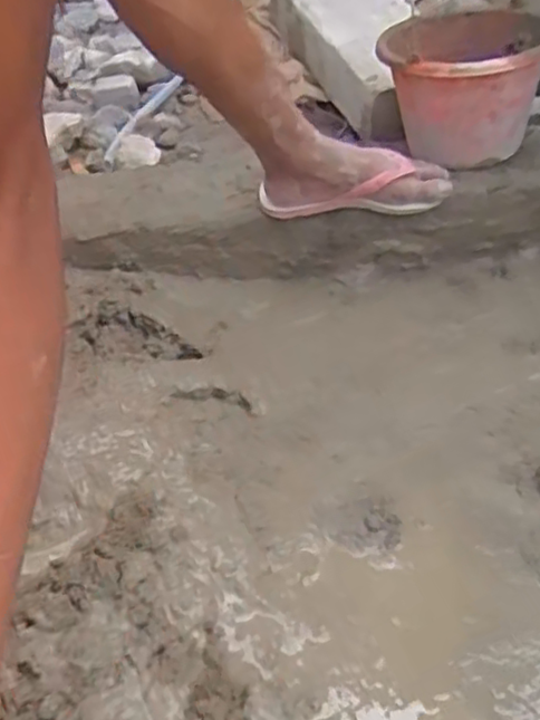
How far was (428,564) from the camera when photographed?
699 millimetres

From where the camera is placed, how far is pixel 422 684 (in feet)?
2.027

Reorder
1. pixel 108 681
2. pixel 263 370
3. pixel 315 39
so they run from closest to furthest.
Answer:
1. pixel 108 681
2. pixel 263 370
3. pixel 315 39

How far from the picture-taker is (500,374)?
0.891 m

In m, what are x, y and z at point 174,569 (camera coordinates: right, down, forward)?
(-0.084, 0.184, 0.644)

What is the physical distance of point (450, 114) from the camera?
954 millimetres

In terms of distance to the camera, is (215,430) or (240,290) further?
(240,290)

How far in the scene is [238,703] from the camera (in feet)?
1.918

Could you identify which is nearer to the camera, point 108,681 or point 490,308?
point 108,681

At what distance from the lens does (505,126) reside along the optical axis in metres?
0.984

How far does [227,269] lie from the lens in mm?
1060

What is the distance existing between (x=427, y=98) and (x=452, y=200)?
13.1cm

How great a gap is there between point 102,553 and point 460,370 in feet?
1.579

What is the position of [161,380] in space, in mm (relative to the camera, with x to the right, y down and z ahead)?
(-116, 22, 787)

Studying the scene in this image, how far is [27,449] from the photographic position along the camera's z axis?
0.286 metres

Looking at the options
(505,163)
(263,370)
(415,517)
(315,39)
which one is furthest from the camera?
(315,39)

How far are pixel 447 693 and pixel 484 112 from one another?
2.351 feet

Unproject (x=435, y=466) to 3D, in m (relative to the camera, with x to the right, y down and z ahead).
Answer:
(0.175, 0.112, 0.777)

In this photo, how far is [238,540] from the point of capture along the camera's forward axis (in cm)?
68.4

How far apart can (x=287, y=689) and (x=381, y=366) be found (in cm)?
43.4

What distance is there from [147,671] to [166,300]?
1.741ft

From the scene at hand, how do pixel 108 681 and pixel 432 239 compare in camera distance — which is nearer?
pixel 108 681

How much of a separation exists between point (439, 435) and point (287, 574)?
0.782 feet
